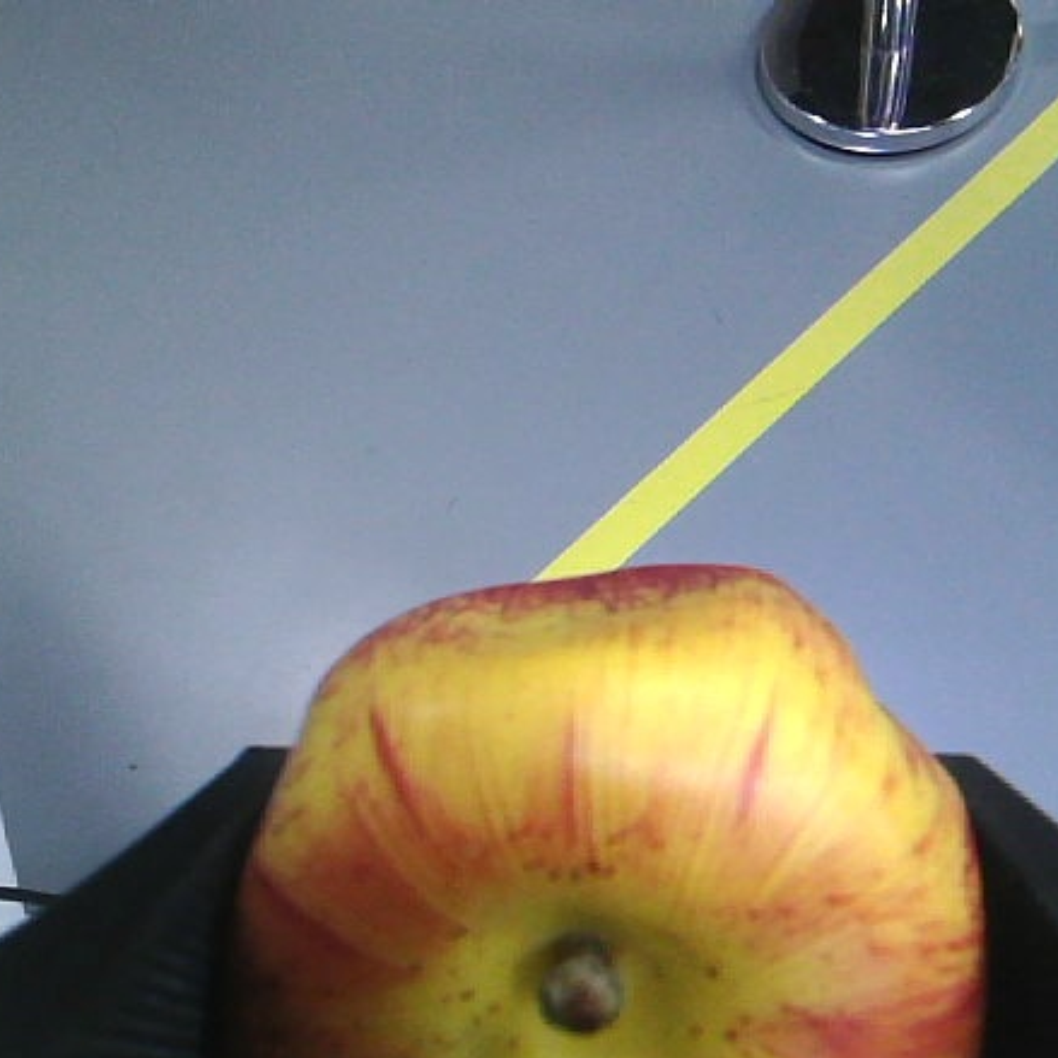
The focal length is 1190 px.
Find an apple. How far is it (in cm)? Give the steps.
Pixel: (606, 880)
Edge pixels: (247, 861), (974, 861)
Apparent size = 974 − 247 = 727 px
Physical size ≈ 6.0 cm
Distance from the camera = focal length × physical size / apparent size = 1190 × 6.0 / 727 = 9.8 cm
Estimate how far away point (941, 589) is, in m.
1.175
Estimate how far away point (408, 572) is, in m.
1.253
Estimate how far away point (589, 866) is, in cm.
9.0
